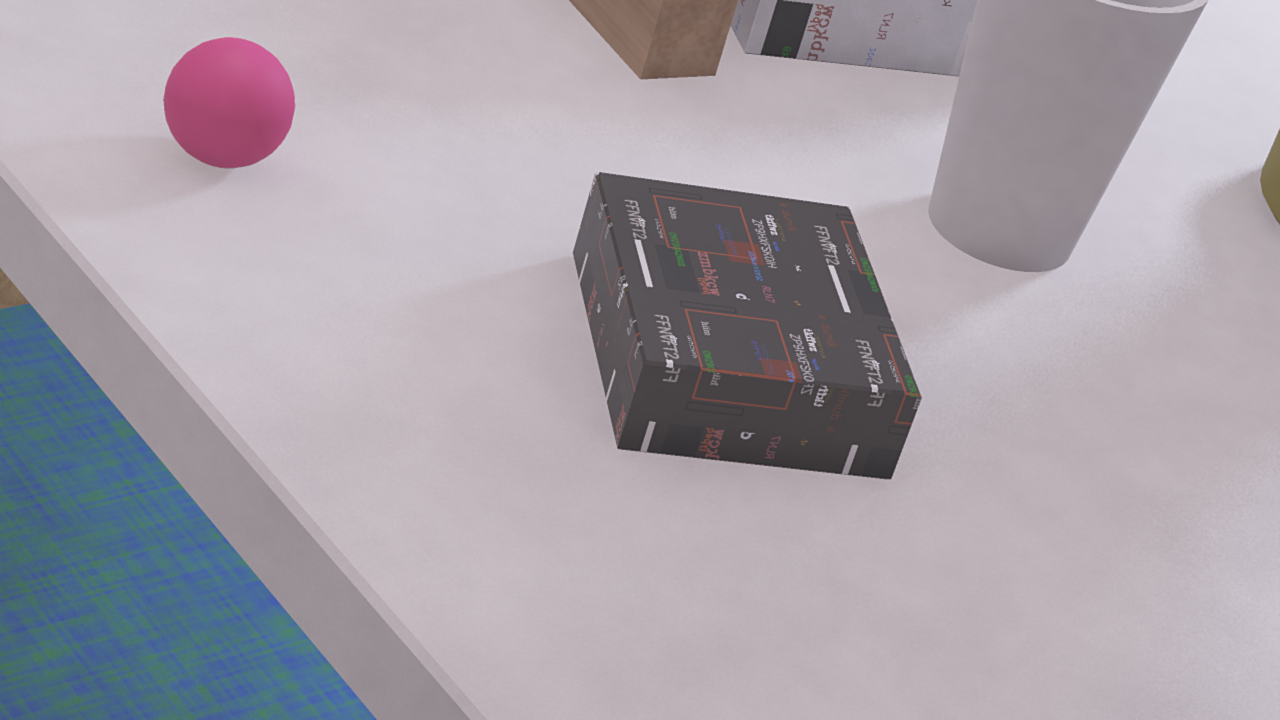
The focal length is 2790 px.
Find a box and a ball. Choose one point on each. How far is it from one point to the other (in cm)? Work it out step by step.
Box: pixel (741, 329), depth ≈ 72.8 cm
Ball: pixel (229, 102), depth ≈ 76.0 cm
Offset across the image ≈ 15.2 cm
Depth offset = 76.0 - 72.8 = 3.2 cm
Total distance = sqrt(offset across the image^2 + depth offset^2) = sqrt(15.2^2 + 3.2^2) = 15.5 cm
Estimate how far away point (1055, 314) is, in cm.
83.3
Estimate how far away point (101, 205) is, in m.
0.753
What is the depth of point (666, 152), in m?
0.855
